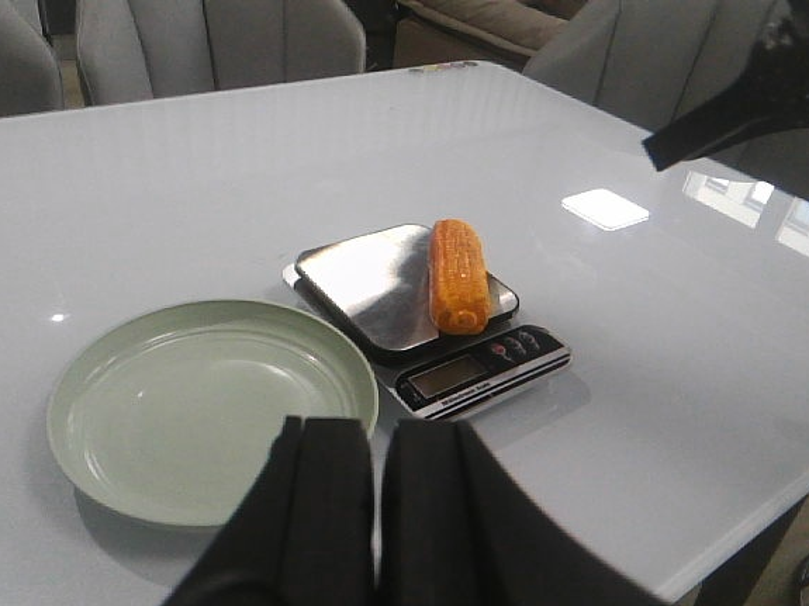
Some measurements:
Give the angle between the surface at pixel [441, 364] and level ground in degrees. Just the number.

2

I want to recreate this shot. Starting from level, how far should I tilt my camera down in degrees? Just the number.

35

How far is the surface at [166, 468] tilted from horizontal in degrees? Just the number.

2

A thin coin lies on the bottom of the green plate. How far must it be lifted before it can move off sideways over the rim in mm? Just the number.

21

